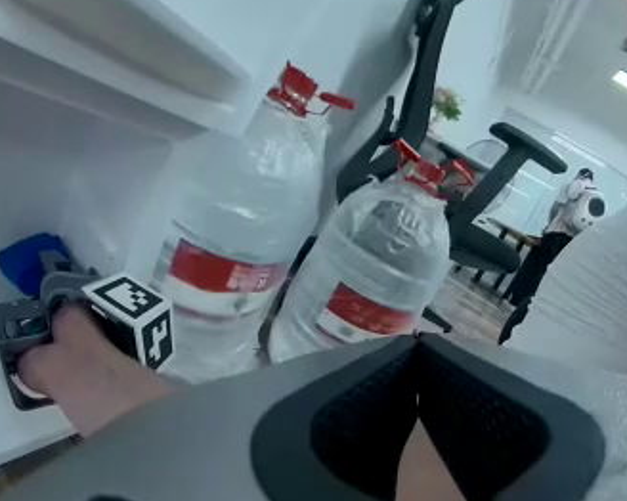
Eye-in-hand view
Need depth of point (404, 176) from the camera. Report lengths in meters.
0.530 meters

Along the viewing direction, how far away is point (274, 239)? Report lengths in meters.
0.431 meters

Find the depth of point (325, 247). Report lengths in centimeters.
53.9 centimeters

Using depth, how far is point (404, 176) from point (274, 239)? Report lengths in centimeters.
27.8 centimeters

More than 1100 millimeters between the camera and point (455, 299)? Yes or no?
yes

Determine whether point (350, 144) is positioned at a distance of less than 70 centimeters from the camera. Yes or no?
no

